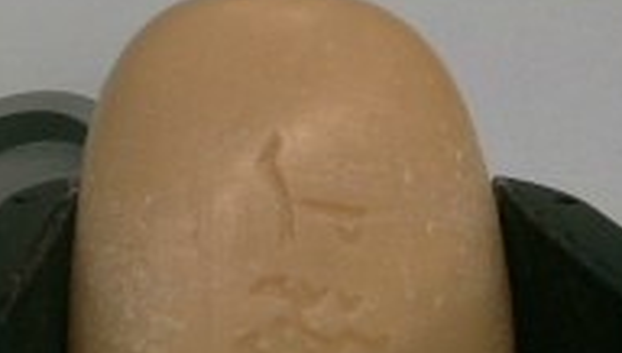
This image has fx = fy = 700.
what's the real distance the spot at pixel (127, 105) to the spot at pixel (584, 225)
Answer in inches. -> 2.2 inches
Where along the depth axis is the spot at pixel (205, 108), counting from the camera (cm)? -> 8.3 centimeters
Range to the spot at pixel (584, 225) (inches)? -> 3.5 inches
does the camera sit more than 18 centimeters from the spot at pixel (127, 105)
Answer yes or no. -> no
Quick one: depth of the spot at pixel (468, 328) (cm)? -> 8.0 centimeters
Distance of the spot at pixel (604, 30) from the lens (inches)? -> 11.1 inches
